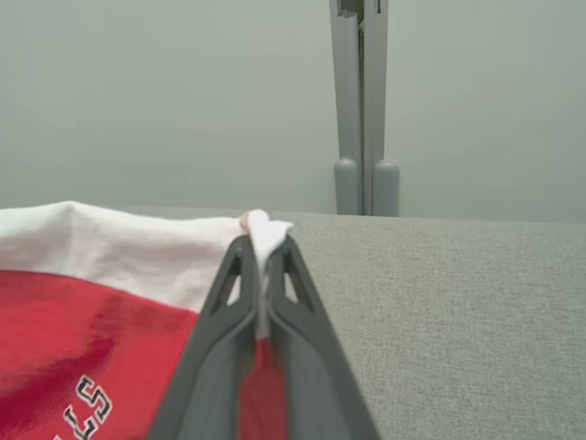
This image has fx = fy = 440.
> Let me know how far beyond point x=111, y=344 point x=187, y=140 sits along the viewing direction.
0.654 m.
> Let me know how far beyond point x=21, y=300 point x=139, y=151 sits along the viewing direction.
0.690 m.
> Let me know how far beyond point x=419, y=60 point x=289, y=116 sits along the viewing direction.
0.099 m.
